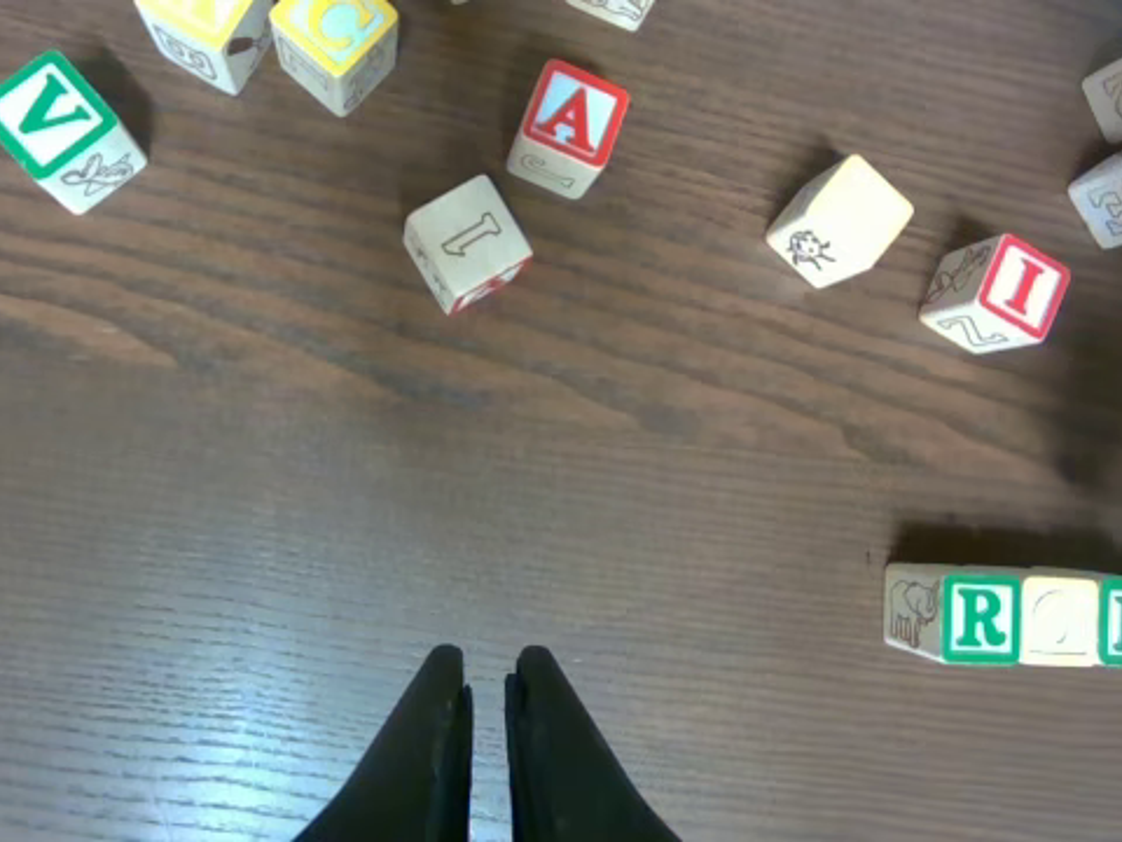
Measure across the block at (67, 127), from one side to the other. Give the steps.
True span ≈ 2.9 cm
Edges: (25, 166), (99, 99)
Span in pixels = √((99 − 25)² + (166 − 99)²) = 100 px
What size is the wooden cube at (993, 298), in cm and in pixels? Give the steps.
True span ≈ 4.2 cm
Edges: (968, 350), (1022, 241)
Span in pixels = √((1022 − 968)² + (350 − 241)²) = 122 px
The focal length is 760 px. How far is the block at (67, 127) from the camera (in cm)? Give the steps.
Distance = focal length × true span ÷ span in pixels = 760 × 2.9 ÷ 100 = 22.0 cm
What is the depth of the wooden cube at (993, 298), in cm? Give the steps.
Distance = focal length × true span ÷ span in pixels = 760 × 4.2 ÷ 122 = 26.2 cm
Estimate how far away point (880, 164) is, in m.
0.29
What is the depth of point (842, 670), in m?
0.28
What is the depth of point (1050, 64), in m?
0.30
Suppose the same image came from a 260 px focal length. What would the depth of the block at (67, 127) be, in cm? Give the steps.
Distance = focal length × true span ÷ span in pixels = 260 × 2.9 ÷ 100 = 7.5 cm
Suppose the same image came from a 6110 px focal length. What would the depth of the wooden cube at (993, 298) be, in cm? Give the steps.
Distance = focal length × true span ÷ span in pixels = 6110 × 4.2 ÷ 122 = 210.3 cm
